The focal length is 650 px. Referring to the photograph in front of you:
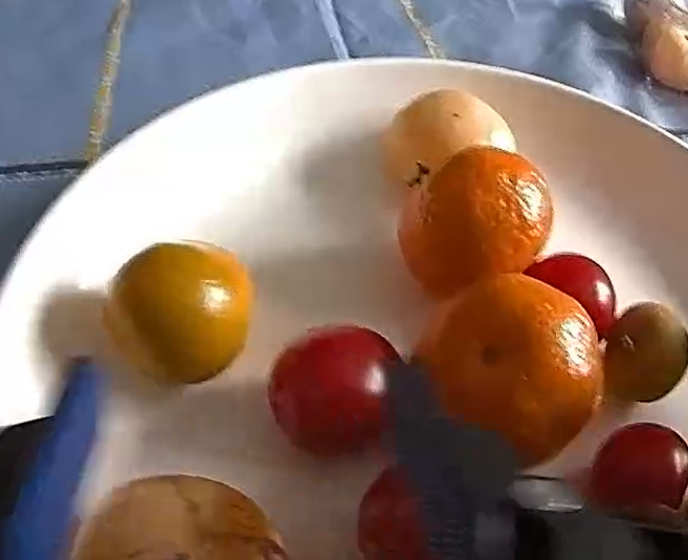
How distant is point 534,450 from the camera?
0.455 ft

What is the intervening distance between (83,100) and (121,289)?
146 mm

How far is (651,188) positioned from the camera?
0.729 ft

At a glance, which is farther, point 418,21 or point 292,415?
point 418,21

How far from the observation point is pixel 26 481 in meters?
0.080

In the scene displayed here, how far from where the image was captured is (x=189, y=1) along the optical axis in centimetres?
31.4

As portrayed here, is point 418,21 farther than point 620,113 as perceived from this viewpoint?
Yes

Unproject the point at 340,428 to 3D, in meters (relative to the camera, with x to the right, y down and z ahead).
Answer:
(0.000, 0.034, 0.144)

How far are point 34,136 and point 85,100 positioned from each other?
0.102 ft

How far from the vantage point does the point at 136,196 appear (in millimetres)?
181

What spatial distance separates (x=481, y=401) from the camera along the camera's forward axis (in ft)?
0.455

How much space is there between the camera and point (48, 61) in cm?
27.0

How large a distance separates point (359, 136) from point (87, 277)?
0.362 ft

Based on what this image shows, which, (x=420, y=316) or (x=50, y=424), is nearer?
(x=50, y=424)

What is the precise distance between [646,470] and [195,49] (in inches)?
10.12

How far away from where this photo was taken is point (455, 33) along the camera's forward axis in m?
0.320

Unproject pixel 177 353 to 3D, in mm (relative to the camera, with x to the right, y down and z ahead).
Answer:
(-39, 18, 148)
